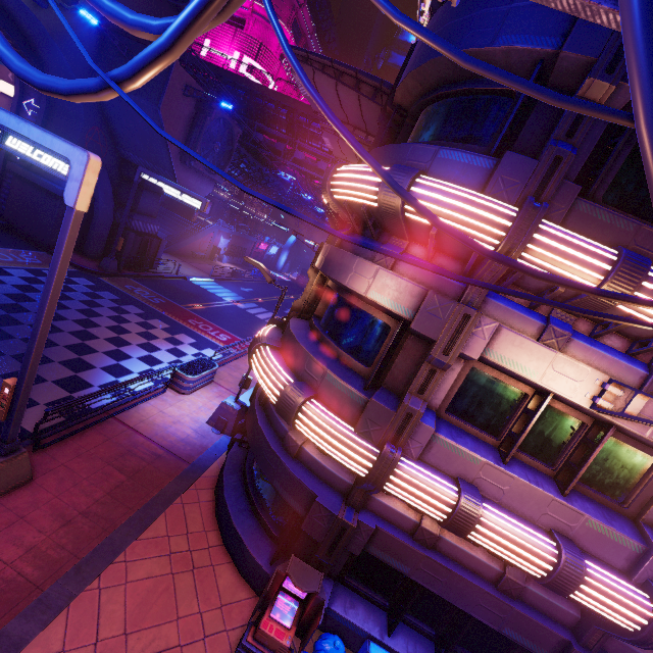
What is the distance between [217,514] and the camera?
8664 millimetres

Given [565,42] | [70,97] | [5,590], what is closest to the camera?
[70,97]

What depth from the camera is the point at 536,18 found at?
204 inches

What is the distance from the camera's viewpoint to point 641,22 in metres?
2.39

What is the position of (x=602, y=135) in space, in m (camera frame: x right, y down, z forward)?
(4.73, -3.28, 5.59)

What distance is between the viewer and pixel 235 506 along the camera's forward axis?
332 inches

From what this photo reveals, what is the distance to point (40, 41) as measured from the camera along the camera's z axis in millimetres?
17578

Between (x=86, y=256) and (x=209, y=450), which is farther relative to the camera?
(x=86, y=256)

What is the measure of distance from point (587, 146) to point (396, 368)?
198 inches

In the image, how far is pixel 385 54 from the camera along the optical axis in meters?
65.0

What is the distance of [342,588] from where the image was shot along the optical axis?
299 inches

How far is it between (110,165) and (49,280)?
22191mm

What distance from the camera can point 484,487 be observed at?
6.18 meters

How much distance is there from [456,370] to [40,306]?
26.6 ft

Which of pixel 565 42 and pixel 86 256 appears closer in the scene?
pixel 565 42

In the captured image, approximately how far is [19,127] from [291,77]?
57.2 meters

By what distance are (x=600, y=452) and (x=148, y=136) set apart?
1030 inches

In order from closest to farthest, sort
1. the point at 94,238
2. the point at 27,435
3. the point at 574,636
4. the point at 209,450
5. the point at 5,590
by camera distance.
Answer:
the point at 5,590
the point at 574,636
the point at 27,435
the point at 209,450
the point at 94,238

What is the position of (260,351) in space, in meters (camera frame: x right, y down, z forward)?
(-1.64, 0.62, 8.15)

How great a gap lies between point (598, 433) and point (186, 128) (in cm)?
2516

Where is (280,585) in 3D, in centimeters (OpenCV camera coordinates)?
(-93, 516, 651)

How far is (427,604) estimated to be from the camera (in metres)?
7.46

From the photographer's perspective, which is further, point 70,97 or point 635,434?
point 635,434
